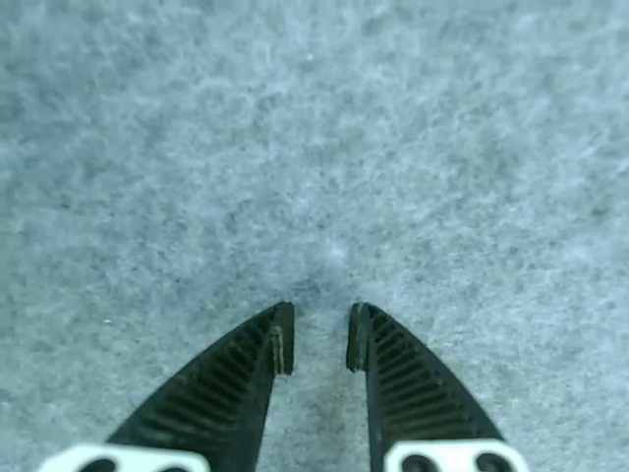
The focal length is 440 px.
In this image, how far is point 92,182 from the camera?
0.109 meters

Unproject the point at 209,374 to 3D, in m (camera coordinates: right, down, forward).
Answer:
(-0.025, 0.029, 0.094)

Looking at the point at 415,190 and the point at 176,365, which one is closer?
the point at 415,190

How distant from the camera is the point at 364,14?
9.2cm

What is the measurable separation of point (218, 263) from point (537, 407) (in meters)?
0.104

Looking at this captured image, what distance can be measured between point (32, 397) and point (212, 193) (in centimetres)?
9.3

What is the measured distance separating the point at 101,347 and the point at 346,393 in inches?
2.89

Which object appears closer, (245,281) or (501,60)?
(501,60)

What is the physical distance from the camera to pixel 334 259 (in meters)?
0.115

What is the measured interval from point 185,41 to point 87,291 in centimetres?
7.2

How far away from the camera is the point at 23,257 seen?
11.8 cm

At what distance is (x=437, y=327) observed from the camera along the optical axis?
4.89 inches

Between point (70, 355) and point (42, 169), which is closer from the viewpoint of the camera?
point (42, 169)

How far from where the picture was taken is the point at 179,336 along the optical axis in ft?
0.416

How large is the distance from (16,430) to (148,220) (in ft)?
0.301

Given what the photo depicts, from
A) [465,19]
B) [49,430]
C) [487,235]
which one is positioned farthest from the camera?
[49,430]

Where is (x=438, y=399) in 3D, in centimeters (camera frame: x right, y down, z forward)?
(2.2, 3.2, 8.7)

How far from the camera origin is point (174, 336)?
127mm

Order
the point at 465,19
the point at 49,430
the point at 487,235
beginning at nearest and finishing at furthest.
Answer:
the point at 465,19 < the point at 487,235 < the point at 49,430

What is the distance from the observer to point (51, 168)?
0.108 metres

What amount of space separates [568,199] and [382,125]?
49 millimetres

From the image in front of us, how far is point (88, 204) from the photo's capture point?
112 mm

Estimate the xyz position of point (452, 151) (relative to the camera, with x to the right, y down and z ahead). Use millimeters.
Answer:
(29, -20, 103)
